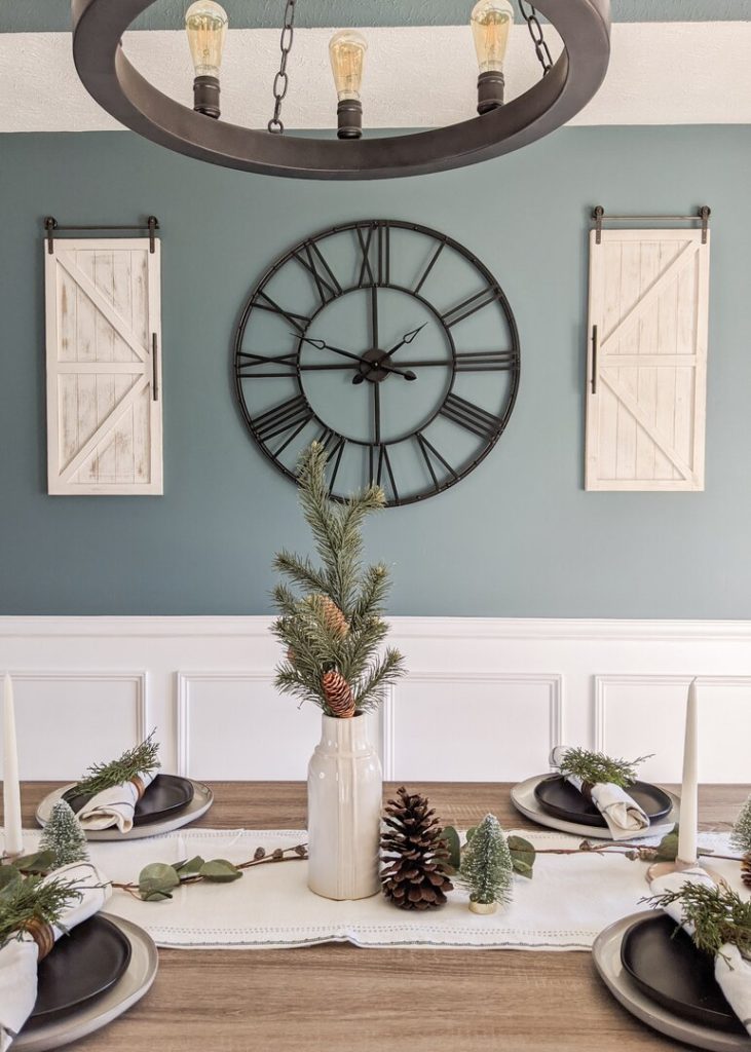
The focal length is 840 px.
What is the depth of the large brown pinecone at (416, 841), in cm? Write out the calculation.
Edges: (403, 787), (403, 910)
True size ≈ 16.1 cm
Size in the image = 910 - 787 = 123 px
Distance = focal length * true size / size in the image = 840 * 16.1 / 123 = 110.0 cm
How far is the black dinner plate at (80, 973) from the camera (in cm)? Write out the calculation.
Edges: (30, 1016), (130, 944)
True size ≈ 13.6 cm
Size in the image = sqrt((130 - 30)^2 + (1016 - 944)^2) = 123 px
Distance = focal length * true size / size in the image = 840 * 13.6 / 123 = 92.9 cm
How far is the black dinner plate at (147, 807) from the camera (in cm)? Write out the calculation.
Edges: (73, 811), (194, 790)
True size ≈ 20.9 cm
Size in the image = sqrt((194 - 73)^2 + (811 - 790)^2) = 123 px
Distance = focal length * true size / size in the image = 840 * 20.9 / 123 = 142.7 cm
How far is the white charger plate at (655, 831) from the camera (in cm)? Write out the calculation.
Edges: (510, 793), (676, 821)
True size ≈ 27.7 cm
Size in the image = sqrt((676 - 510)^2 + (821 - 793)^2) = 168 px
Distance = focal length * true size / size in the image = 840 * 27.7 / 168 = 138.5 cm
